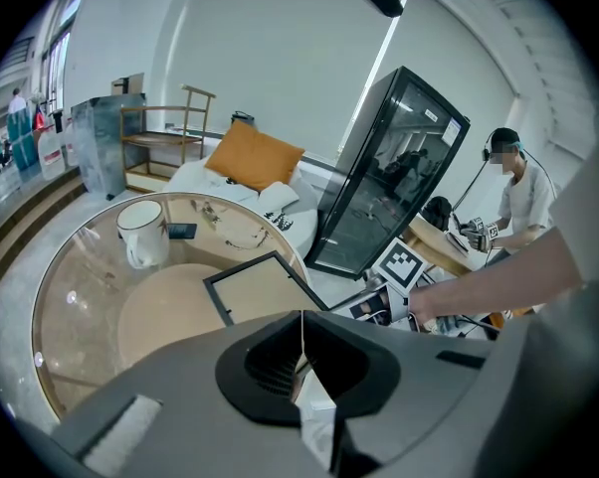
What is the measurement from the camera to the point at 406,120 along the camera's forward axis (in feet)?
1.258

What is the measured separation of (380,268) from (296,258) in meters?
0.181

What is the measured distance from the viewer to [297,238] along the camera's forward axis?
726 mm

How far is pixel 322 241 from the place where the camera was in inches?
30.36

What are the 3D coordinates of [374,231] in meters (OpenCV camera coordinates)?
(0.374, -0.039, 0.704)

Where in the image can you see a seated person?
(521, 194)

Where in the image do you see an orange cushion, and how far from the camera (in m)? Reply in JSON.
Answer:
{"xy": [258, 155], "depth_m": 0.832}

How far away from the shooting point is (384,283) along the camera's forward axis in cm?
19.0

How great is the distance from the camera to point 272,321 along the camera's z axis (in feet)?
0.297

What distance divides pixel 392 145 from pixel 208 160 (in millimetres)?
996

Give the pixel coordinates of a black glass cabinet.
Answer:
(387, 174)

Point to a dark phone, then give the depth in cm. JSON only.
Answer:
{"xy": [183, 230], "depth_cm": 26.9}

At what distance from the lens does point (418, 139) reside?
415mm

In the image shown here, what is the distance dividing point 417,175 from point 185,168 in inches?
47.54

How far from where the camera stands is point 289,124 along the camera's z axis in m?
1.046

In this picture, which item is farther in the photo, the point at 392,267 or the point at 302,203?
the point at 302,203

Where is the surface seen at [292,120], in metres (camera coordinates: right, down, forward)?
(-0.059, -0.955, 1.023)

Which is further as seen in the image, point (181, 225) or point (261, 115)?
point (261, 115)

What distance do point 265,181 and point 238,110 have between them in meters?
0.675

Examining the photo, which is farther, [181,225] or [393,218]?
[393,218]

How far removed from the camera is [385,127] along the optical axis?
41.6 centimetres
